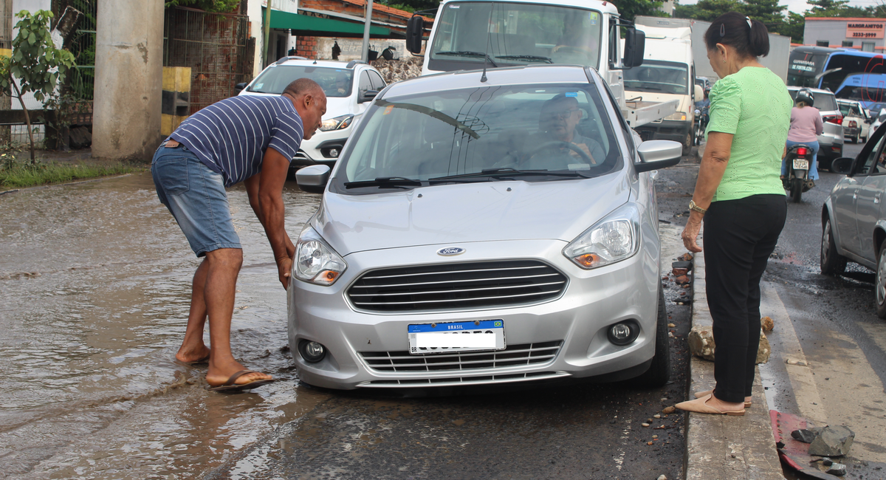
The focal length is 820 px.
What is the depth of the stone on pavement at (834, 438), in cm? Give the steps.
Endpoints: (812, 441), (852, 441)
Actual size ≈ 17.1 cm
Apparent size = 852 − 812 = 40 px
Depth = focal length × actual size / apparent size = 820 × 17.1 / 40 = 350.6 cm
